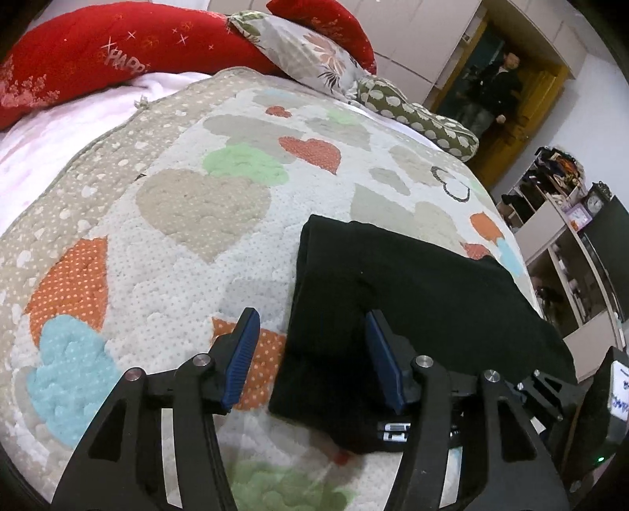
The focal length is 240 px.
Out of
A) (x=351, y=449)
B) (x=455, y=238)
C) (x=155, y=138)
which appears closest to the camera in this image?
(x=351, y=449)

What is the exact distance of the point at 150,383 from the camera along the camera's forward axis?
61 mm

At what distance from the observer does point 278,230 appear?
0.686 feet

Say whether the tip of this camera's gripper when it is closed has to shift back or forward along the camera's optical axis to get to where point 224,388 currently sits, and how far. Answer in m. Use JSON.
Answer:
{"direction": "back", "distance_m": 0.066}

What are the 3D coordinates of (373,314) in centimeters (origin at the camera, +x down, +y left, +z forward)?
(2.8, -3.1, 11.4)

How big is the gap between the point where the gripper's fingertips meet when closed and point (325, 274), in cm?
3.0

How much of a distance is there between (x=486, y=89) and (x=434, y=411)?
299.1 cm

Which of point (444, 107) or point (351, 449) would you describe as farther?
point (444, 107)

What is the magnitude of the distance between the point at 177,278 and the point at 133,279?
3.3 cm

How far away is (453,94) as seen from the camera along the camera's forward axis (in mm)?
2009

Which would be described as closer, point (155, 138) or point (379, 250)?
point (379, 250)

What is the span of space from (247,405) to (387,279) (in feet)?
0.39

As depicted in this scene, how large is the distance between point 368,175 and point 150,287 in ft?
1.00

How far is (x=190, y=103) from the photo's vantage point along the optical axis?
29.9 centimetres

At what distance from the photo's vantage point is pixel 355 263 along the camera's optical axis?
0.16 meters

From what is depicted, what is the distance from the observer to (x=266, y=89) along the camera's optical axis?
42.8 cm

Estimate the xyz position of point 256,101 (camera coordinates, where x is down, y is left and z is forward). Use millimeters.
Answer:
(-288, 101, 374)

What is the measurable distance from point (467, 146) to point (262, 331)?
2.644ft

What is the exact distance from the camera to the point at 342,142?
371 millimetres

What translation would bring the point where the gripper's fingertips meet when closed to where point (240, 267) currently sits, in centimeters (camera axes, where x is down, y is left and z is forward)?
(-2.7, 5.3, 4.3)

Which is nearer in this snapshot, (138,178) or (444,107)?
(138,178)

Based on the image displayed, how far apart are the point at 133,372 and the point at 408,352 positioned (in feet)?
0.34

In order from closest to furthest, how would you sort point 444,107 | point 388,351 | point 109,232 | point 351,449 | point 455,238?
point 388,351 → point 351,449 → point 109,232 → point 455,238 → point 444,107

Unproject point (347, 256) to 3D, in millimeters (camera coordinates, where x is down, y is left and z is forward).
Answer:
(0, -24, 158)

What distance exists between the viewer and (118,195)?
168 mm

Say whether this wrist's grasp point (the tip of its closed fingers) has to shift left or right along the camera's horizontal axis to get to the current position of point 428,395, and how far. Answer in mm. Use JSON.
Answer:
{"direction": "right", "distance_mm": 36}

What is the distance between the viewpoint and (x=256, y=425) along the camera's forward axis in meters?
0.11
